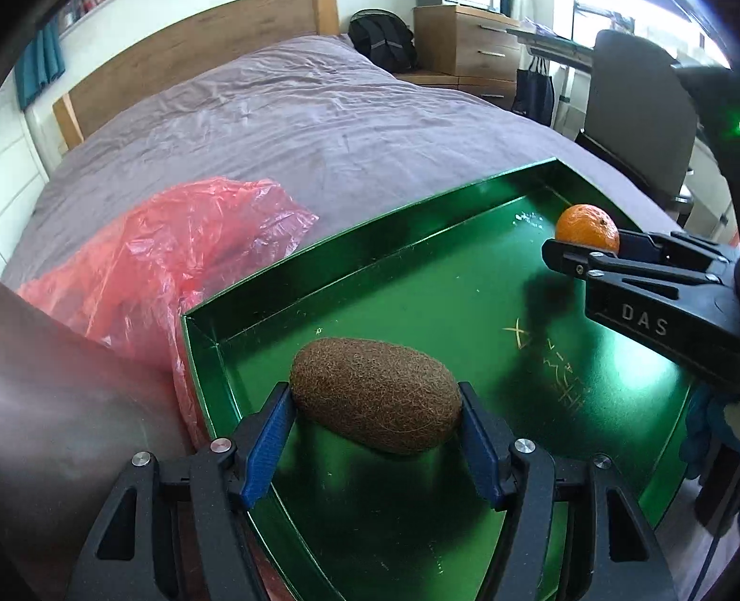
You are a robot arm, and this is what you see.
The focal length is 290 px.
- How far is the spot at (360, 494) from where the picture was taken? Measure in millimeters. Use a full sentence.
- The spot at (360, 494) appears at a camera distance of 105 millimeters.
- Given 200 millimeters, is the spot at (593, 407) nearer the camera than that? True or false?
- true
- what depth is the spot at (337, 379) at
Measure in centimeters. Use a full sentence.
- The distance between the lens and the spot at (337, 379) is 10 centimeters.
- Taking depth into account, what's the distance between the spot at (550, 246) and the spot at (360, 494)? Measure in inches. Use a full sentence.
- The straight-line distance between the spot at (550, 246) and the spot at (360, 494) is 6 inches.
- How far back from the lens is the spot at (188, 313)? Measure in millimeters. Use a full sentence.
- The distance between the lens and the spot at (188, 313) is 125 millimeters.
